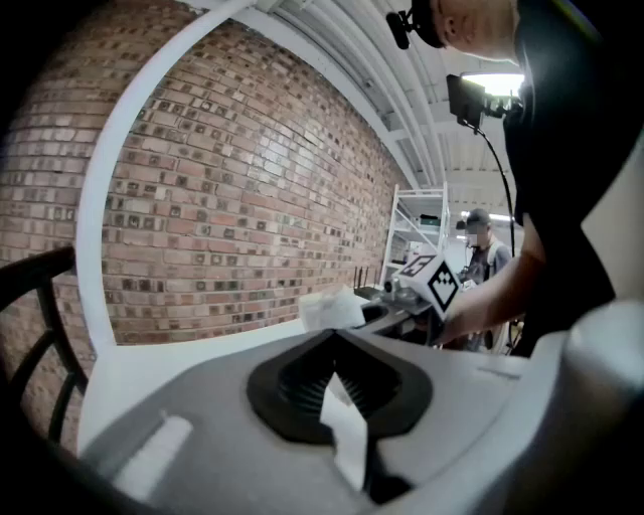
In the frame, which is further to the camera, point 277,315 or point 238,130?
point 277,315

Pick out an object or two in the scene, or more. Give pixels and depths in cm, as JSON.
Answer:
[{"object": "brick wall", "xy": [231, 191], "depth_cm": 59.8}]

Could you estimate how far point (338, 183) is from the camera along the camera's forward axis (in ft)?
3.507

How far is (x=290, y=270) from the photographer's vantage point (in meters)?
0.895

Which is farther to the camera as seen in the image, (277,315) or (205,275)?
(277,315)

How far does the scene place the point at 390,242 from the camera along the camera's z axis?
5.905 ft

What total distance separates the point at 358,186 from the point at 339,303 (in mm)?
1293

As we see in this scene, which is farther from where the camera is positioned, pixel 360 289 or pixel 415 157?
pixel 415 157

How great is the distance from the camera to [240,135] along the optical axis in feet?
1.815

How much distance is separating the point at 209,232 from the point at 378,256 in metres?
1.633

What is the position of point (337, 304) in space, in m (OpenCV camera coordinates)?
(0.015, 0.056, 0.168)

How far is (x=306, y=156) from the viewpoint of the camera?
832 mm

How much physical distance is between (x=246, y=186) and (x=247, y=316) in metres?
0.664

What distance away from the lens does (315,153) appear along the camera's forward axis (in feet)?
2.868

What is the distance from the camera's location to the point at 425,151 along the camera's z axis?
160.1 centimetres

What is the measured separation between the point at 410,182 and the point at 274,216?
2411 mm

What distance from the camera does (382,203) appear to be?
63.57 inches

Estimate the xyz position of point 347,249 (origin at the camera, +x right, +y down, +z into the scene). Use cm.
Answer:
(19.7, -4.2, 126.9)
